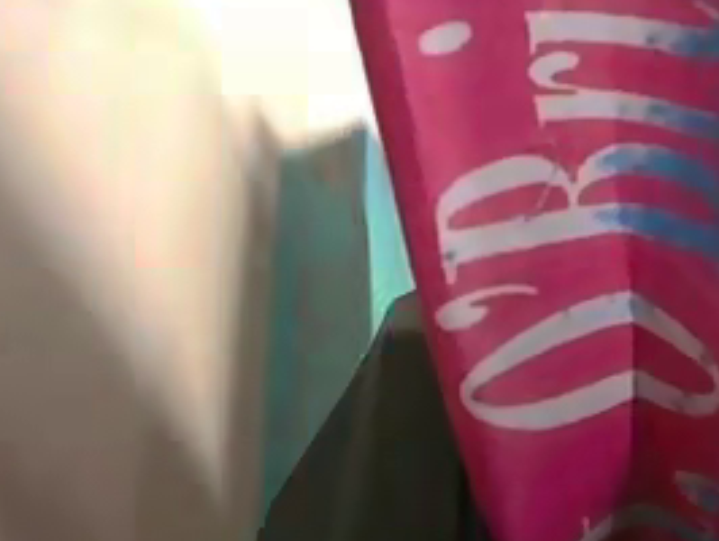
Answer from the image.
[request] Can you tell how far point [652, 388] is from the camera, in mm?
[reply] 60 millimeters
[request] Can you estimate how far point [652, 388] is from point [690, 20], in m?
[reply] 0.021 meters
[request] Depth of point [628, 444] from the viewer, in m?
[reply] 0.061 meters
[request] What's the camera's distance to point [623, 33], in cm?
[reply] 5.4 centimeters
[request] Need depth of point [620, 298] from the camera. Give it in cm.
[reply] 5.8 centimeters
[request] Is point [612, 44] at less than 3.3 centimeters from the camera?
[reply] nope
